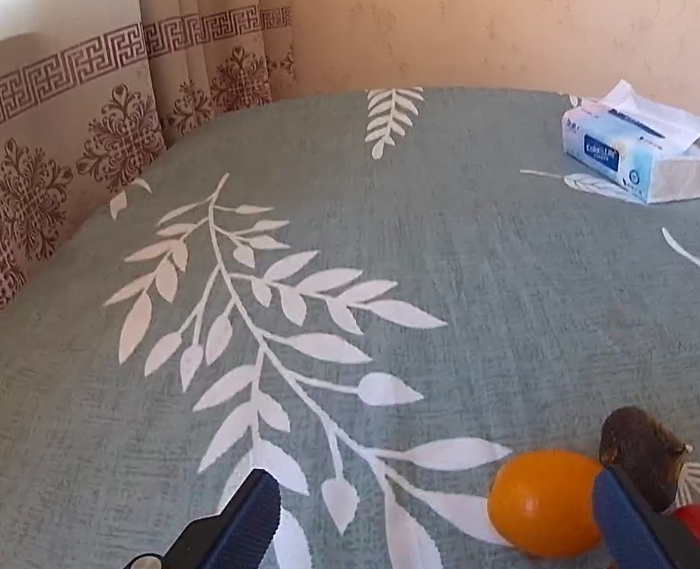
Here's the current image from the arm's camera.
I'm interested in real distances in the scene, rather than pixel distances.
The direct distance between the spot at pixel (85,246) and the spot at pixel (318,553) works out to 31 cm.
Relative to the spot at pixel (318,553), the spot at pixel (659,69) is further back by 76 cm.
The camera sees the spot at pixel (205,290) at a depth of 27 cm.
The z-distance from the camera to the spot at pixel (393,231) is 30 cm.
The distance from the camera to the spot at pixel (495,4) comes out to 90 cm.
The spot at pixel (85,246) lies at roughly 33 cm from the camera.
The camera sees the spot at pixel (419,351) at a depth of 21 cm.
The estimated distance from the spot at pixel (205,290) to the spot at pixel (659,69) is 122 cm.
